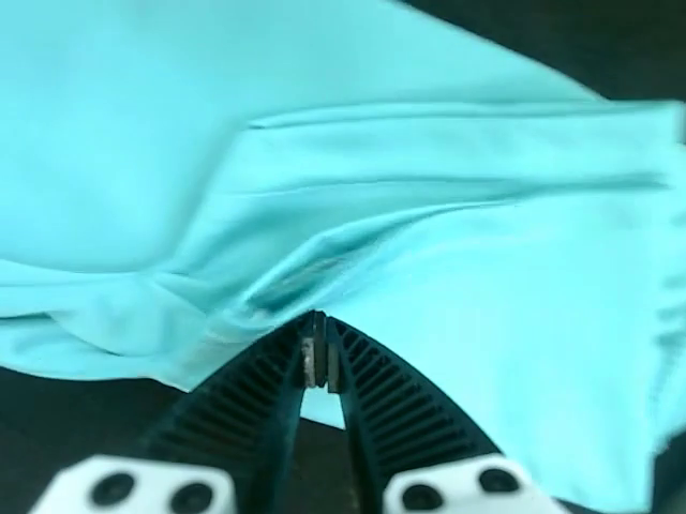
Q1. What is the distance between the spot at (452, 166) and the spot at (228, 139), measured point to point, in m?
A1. 0.061 metres

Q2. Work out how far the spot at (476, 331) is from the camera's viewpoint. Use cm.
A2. 14.9 centimetres

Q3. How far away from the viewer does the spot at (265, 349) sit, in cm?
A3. 11.3 centimetres

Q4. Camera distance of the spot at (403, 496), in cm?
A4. 7.4 centimetres

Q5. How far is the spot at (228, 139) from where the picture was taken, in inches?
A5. 5.2 inches

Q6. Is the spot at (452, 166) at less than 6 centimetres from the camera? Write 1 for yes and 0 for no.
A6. 0

